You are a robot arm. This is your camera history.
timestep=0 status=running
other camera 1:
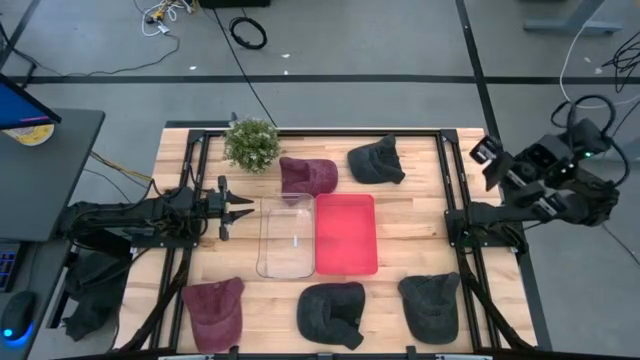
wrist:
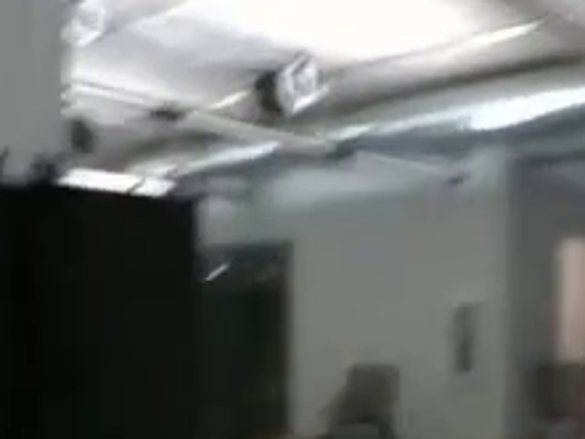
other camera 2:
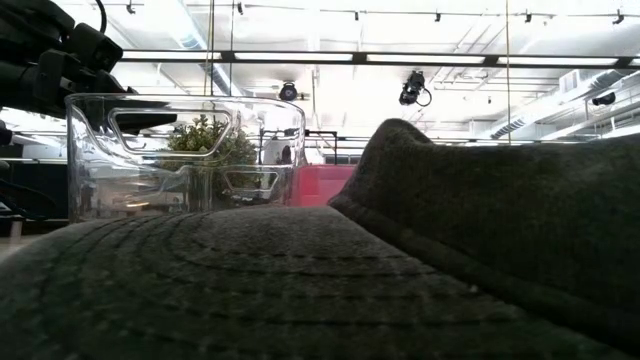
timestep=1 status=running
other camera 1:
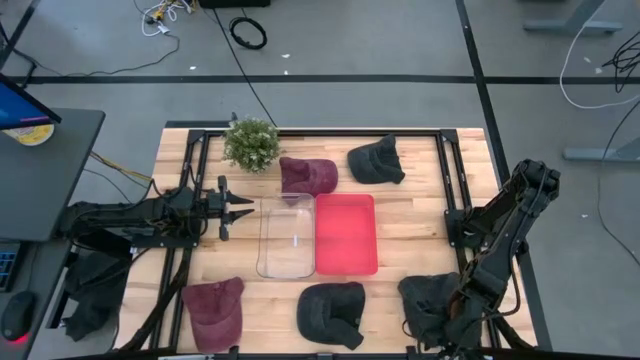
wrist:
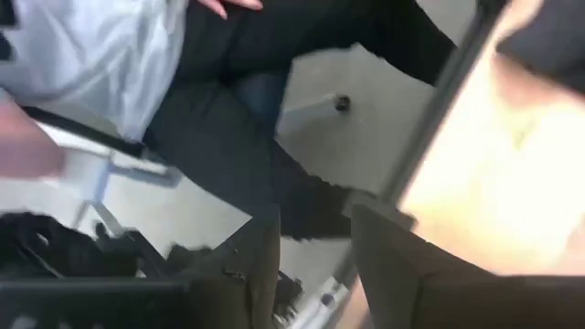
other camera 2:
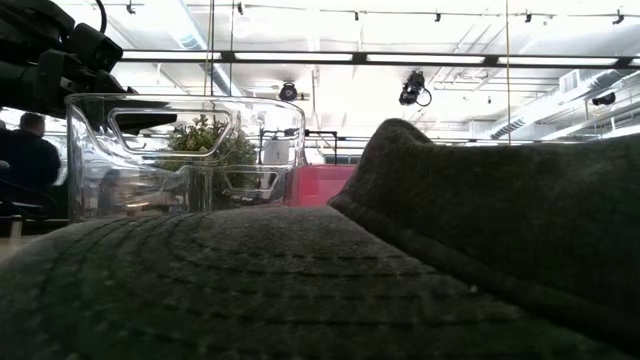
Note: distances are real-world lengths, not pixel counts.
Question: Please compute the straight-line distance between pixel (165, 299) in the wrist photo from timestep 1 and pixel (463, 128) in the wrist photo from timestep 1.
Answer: 0.28 meters

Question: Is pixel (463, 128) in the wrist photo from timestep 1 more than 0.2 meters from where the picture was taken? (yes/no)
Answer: Yes.

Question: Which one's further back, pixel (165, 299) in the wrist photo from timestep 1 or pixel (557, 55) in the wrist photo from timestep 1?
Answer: Pixel (557, 55) in the wrist photo from timestep 1.

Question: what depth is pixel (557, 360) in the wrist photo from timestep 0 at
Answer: Maybe 4.22 meters.

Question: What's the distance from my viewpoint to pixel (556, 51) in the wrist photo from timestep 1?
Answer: Maybe 0.21 meters.

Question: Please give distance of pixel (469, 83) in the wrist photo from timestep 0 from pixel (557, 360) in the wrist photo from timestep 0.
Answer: About 1.49 meters.

